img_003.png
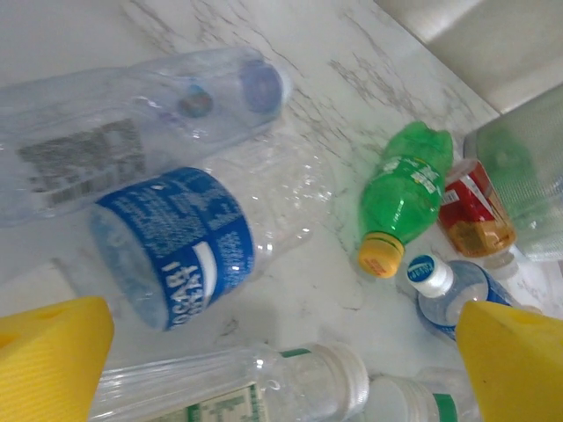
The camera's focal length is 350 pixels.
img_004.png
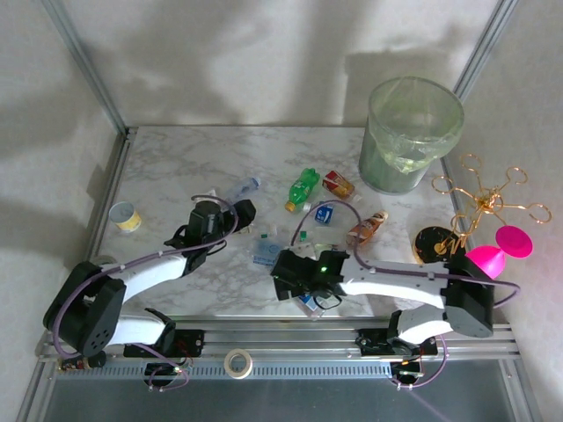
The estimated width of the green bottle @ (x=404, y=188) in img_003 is 60 millimetres.
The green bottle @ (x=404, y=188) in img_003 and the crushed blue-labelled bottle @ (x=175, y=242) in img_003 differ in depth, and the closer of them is the crushed blue-labelled bottle.
